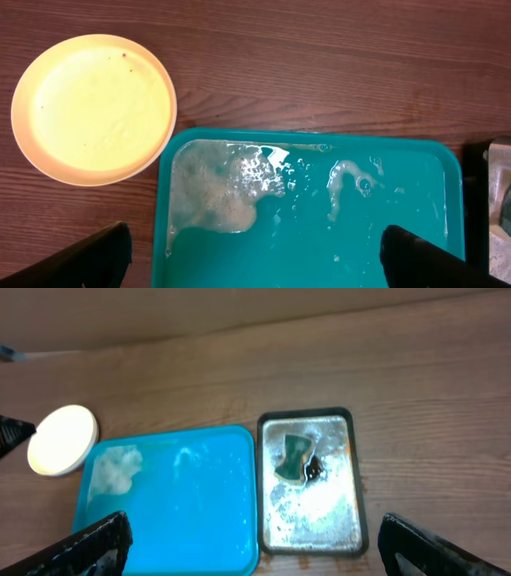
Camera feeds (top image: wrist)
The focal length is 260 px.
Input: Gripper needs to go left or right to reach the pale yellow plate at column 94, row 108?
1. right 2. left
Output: 2. left
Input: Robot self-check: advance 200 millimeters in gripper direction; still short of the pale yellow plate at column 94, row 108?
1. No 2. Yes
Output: 2. Yes
